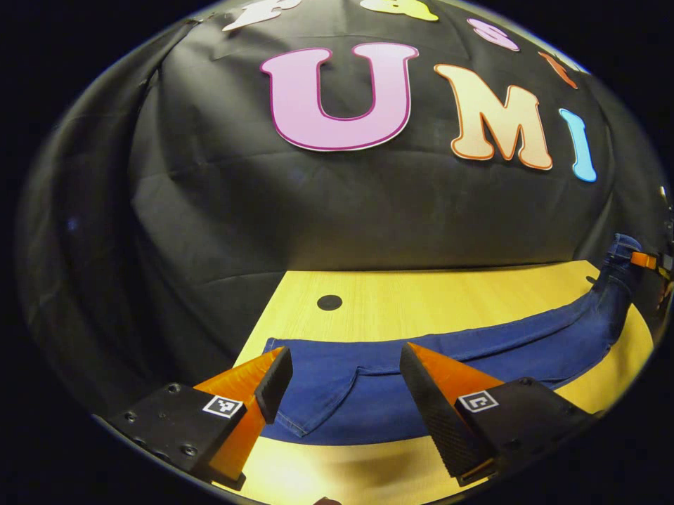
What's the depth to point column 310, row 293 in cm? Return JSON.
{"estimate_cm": 51.3}

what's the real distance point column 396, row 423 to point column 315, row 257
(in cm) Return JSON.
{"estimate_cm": 43.4}

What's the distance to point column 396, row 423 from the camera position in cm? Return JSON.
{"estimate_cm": 20.0}

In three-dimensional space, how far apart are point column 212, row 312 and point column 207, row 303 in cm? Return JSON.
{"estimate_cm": 4.1}

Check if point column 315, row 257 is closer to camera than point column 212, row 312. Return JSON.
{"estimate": true}

